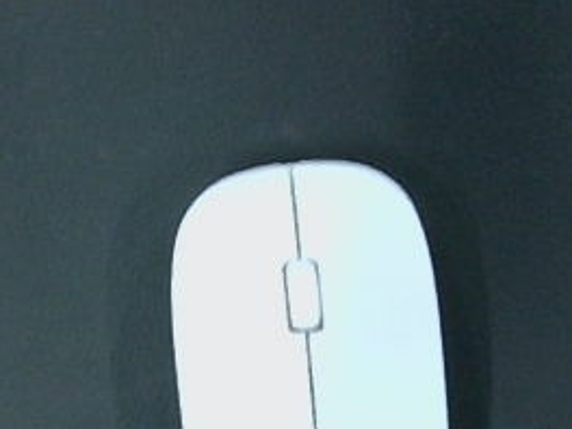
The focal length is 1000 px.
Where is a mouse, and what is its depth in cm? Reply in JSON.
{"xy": [304, 287], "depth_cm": 21.9}
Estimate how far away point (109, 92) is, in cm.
22.2
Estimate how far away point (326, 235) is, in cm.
21.7
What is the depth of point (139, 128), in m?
0.224
